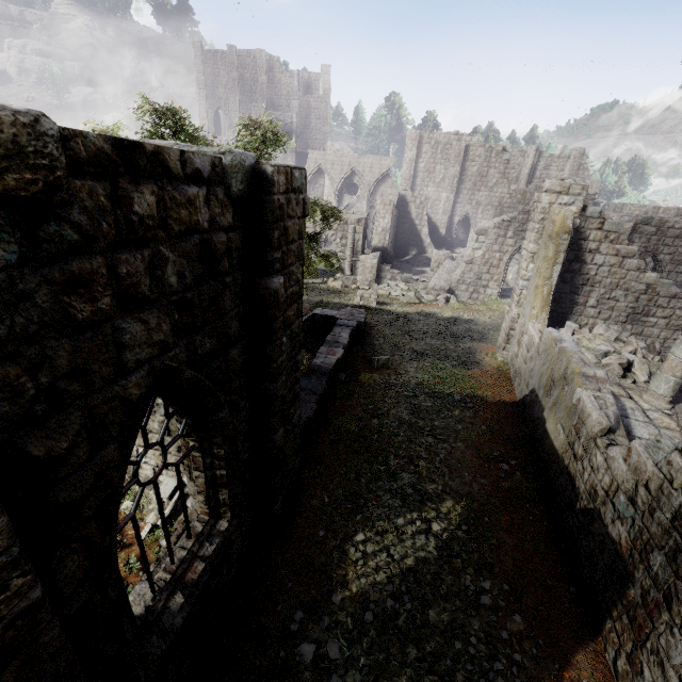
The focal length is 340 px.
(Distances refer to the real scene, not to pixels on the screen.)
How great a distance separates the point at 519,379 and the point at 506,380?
0.89 metres

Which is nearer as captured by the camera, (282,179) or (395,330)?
(282,179)

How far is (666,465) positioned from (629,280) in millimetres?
11145

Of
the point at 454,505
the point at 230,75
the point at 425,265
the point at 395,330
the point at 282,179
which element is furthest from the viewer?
the point at 230,75

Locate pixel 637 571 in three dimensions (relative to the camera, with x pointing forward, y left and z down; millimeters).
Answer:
(5008, -4358, 3388)

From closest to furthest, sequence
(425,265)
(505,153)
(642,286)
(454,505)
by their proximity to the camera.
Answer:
(454,505), (642,286), (425,265), (505,153)

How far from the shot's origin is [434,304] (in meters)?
22.7

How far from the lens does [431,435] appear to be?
1002 cm

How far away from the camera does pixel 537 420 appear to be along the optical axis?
984 centimetres

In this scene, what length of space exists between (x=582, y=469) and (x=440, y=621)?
407 centimetres

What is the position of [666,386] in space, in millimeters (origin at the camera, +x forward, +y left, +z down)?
(9203, -8786, 1222)

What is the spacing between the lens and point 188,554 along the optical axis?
4629 mm

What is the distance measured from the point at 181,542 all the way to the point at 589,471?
7333mm

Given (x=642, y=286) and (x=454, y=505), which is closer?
(x=454, y=505)

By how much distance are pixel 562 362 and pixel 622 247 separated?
7.08 m

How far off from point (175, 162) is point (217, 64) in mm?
65220

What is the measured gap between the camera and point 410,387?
1252cm

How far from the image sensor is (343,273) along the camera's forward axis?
2523cm

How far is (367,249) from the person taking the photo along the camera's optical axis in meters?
36.3

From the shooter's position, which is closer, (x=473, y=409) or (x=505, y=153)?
(x=473, y=409)

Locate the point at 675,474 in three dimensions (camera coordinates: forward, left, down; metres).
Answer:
(4.66, -4.57, 1.83)

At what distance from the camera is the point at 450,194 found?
3878 cm

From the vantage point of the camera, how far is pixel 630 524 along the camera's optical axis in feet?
17.5
